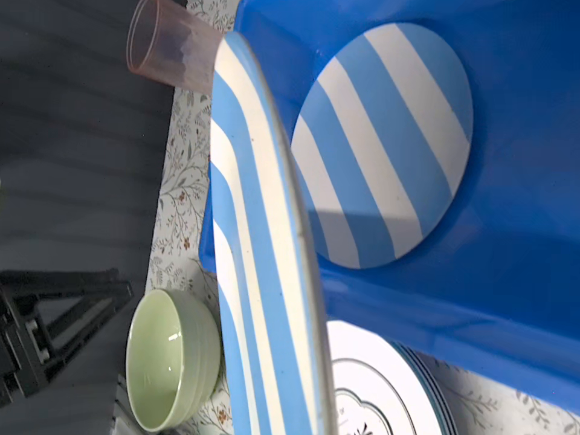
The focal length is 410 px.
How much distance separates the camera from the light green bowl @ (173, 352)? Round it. Around 22in
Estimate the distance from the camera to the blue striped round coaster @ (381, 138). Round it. Around 14in
